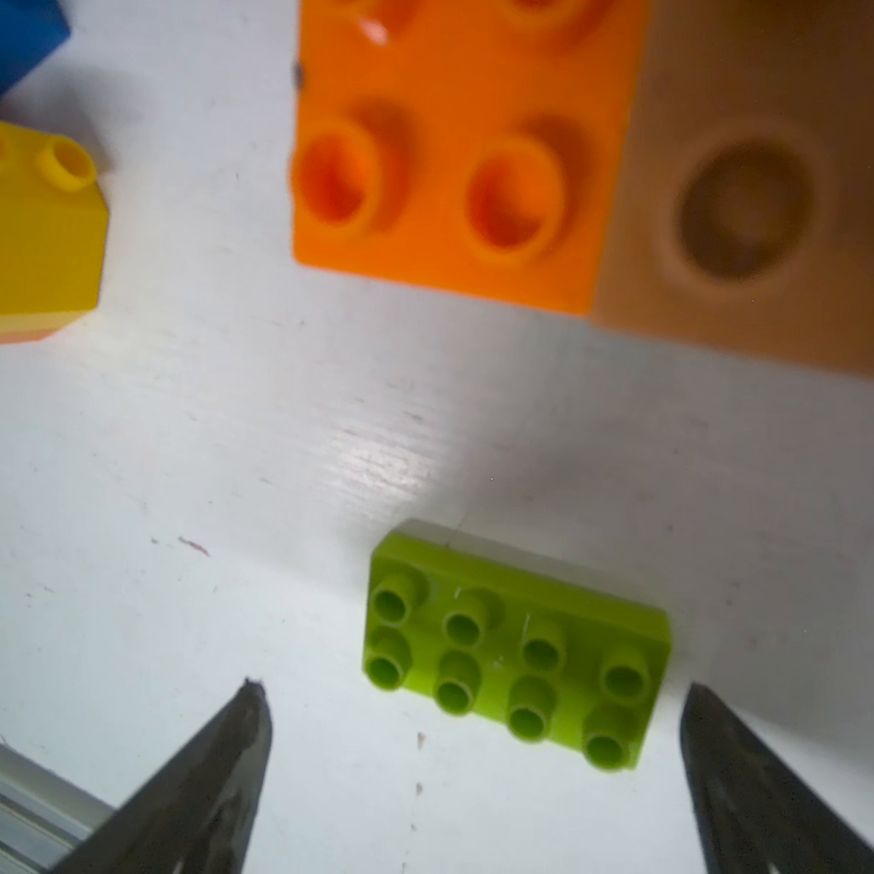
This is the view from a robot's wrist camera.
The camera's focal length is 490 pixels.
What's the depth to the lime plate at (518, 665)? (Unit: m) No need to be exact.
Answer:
About 0.10 metres.
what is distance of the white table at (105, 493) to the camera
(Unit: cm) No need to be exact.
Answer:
About 14 centimetres.
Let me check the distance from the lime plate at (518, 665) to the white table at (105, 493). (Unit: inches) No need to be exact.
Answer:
About 5 inches.
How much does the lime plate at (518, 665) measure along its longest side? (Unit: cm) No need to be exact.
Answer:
About 6 centimetres.
